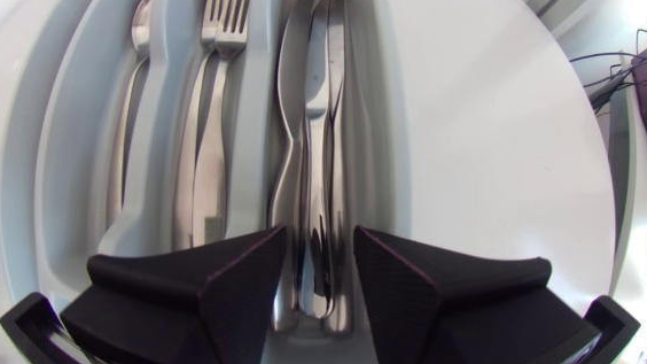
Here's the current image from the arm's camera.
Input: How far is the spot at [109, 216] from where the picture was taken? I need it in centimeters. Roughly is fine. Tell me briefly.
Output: 13cm or so.
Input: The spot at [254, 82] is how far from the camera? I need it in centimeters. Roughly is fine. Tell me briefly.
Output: Looks like 13cm.
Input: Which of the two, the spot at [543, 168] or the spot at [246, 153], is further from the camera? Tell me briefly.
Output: It would be the spot at [543, 168].
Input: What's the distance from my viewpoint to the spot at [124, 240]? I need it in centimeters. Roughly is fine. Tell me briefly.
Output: The camera is 10cm from the spot at [124, 240].
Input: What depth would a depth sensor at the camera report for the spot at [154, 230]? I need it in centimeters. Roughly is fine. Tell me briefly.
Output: The spot at [154, 230] sits about 12cm away.
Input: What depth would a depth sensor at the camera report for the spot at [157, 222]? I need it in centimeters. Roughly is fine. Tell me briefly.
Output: Close to 12cm.
